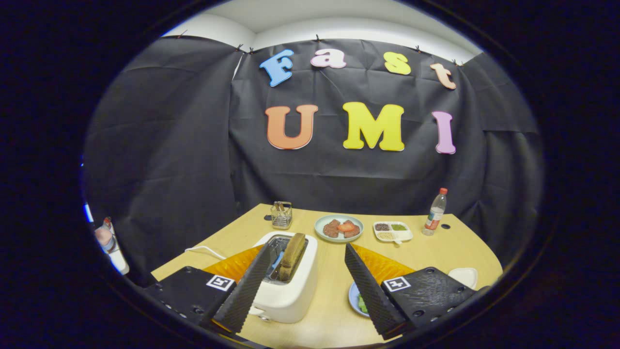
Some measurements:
> depth of the surface at <250, 150>
In m, please. A rough figure will do.
The depth of the surface at <250, 150> is 0.86 m.
> From this vantage point, how far off is the surface at <376, 246> (m)? A rough figure will do.
The distance between the lens and the surface at <376, 246> is 0.48 m.
> Find the distance between the surface at <436, 167> and the camera. In m, please. A rough figure will do.
The depth of the surface at <436, 167> is 0.73 m.
> Farther one, the surface at <267, 191> or the surface at <399, 154>?
Of the two, the surface at <267, 191> and the surface at <399, 154>, the farther is the surface at <267, 191>.
> How far away does the surface at <359, 122> sit from the point where this was shot (m)? A rough figure will do.
In camera coordinates, the surface at <359, 122> has a depth of 0.79 m.
> how far away is the surface at <432, 164> from the camera in this shot
In m, please. A rough figure will do.
Looking through the camera, the surface at <432, 164> is about 0.73 m away.
